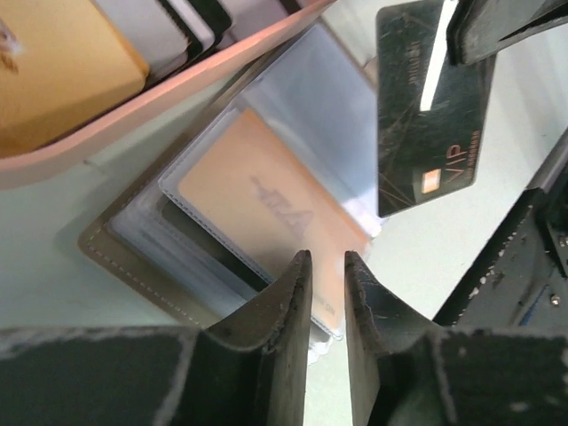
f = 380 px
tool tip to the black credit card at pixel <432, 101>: 7 cm
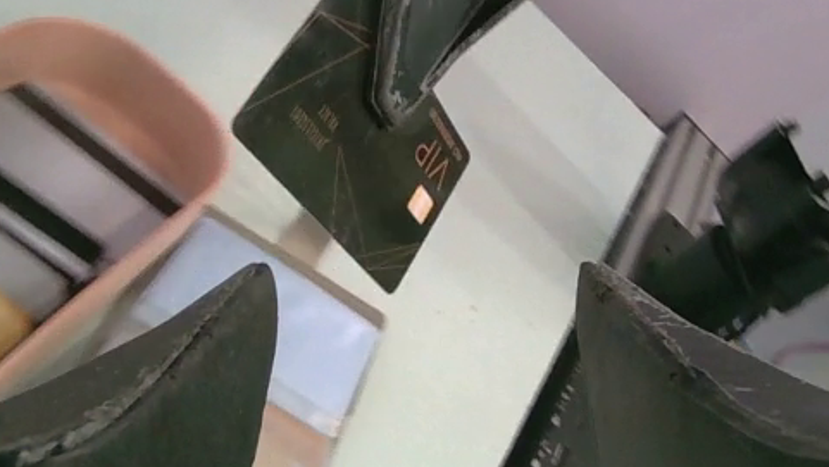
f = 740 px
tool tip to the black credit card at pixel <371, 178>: 6 cm
